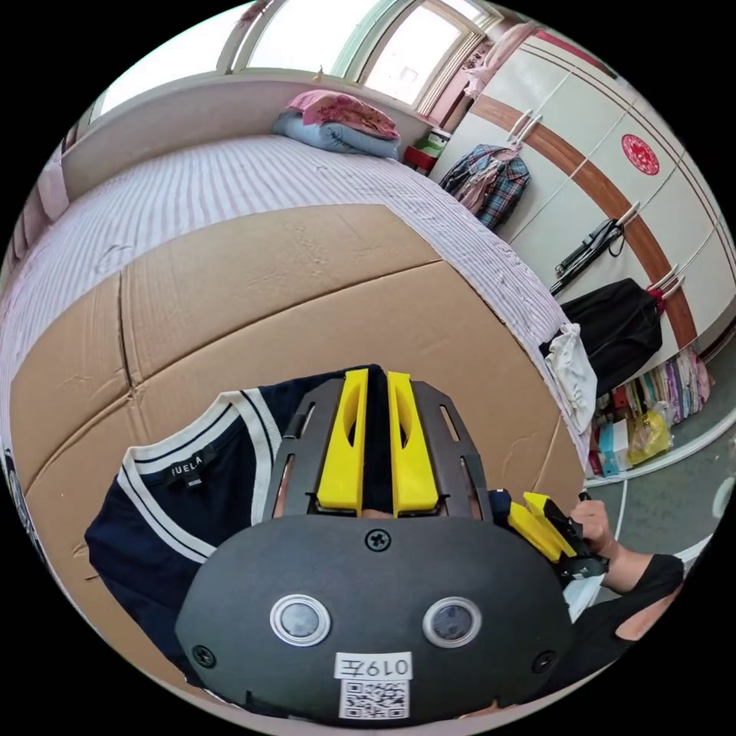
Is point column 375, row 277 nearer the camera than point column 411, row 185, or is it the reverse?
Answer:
point column 375, row 277
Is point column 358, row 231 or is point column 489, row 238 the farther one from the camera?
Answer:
point column 489, row 238
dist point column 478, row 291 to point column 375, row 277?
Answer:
approximately 13.1 inches
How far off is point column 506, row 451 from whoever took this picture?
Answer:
approximately 14.7 inches
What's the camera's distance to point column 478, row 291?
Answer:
approximately 22.1 inches
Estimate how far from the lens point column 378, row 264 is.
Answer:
approximately 17.7 inches
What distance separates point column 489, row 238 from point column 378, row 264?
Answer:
approximately 36.7 inches
